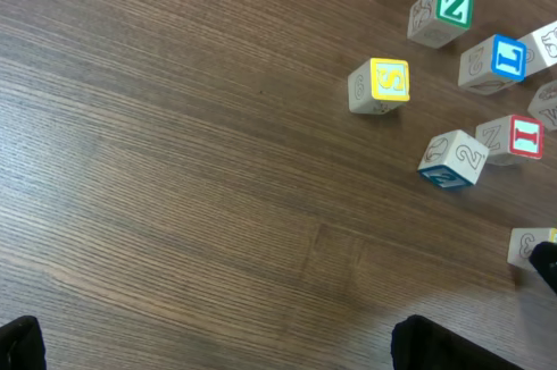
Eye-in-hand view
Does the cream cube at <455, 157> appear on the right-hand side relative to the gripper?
yes
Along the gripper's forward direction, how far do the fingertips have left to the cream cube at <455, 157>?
~17.8 cm
